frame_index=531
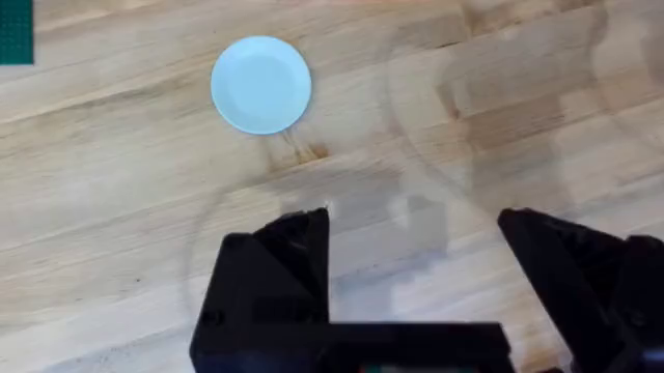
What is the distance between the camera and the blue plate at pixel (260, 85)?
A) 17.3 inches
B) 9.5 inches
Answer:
A
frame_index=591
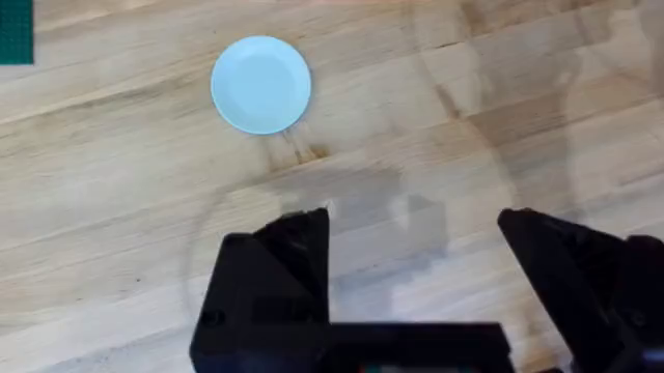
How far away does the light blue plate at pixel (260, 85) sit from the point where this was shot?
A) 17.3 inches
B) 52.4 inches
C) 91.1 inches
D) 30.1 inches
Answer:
A
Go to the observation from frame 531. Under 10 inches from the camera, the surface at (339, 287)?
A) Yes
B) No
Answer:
B
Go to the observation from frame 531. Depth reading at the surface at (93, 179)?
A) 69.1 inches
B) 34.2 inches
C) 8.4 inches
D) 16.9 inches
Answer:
D
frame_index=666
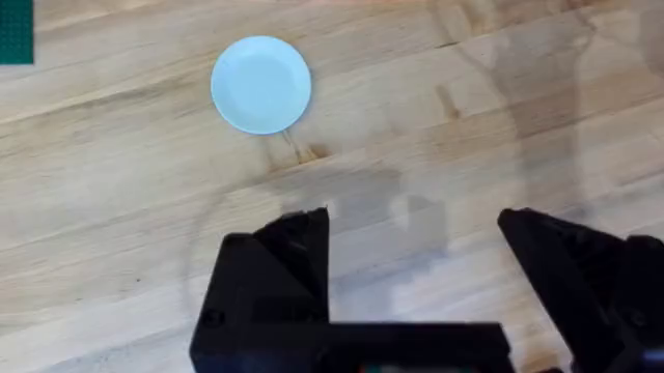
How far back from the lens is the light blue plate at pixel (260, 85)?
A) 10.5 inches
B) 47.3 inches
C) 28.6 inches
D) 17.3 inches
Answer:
D
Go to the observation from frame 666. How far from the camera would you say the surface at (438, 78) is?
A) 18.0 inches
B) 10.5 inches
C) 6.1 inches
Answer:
A
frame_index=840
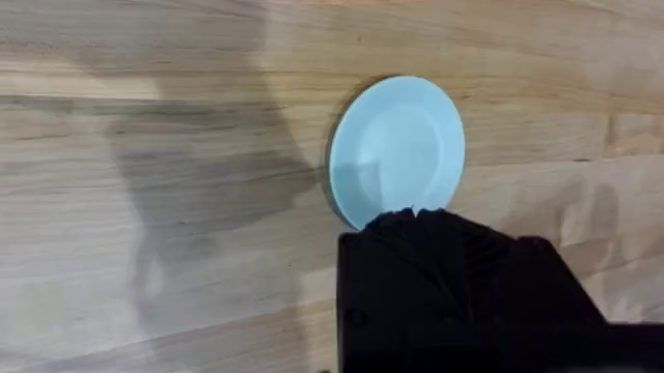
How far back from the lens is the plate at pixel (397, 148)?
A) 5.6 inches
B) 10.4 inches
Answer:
B
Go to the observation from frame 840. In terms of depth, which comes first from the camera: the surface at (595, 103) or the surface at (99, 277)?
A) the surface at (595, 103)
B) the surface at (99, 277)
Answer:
B
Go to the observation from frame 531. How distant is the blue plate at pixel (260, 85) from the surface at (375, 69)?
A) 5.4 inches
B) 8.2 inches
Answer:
A
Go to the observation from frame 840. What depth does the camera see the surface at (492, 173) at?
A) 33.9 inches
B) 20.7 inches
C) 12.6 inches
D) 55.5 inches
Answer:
C
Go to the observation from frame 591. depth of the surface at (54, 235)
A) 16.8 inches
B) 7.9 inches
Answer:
A
